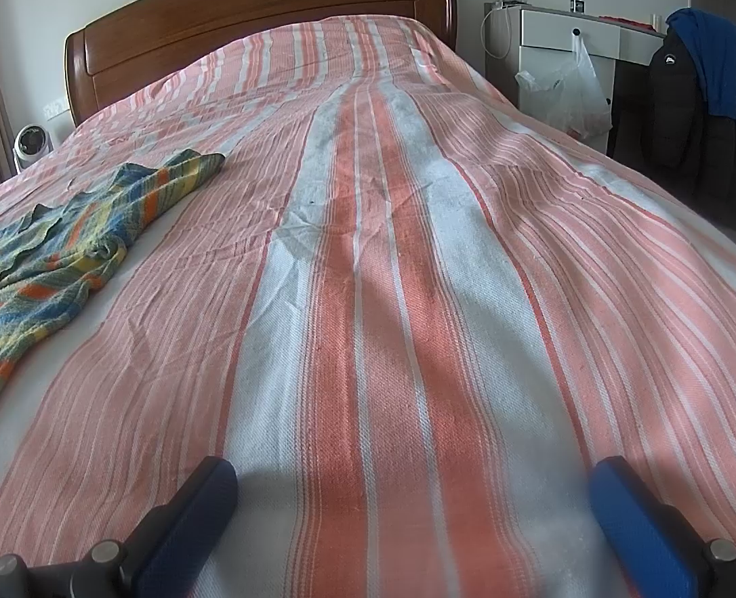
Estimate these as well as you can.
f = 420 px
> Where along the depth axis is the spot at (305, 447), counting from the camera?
Around 4.0 in.
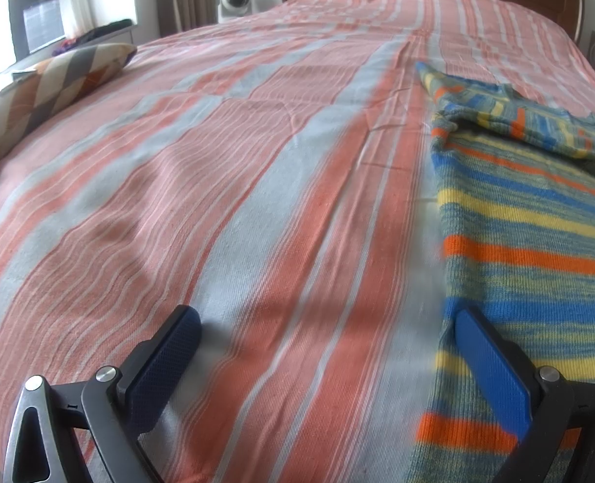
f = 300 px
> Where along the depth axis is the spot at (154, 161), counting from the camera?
Around 6.9 in.
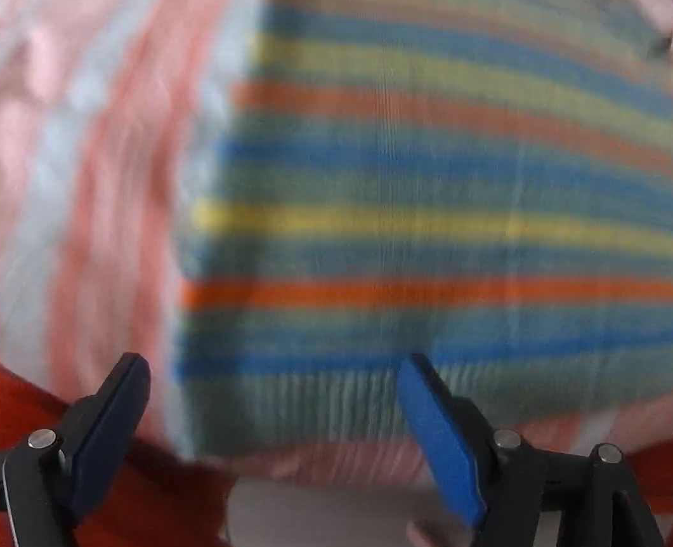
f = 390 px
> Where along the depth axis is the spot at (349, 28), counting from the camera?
Around 6.4 in.
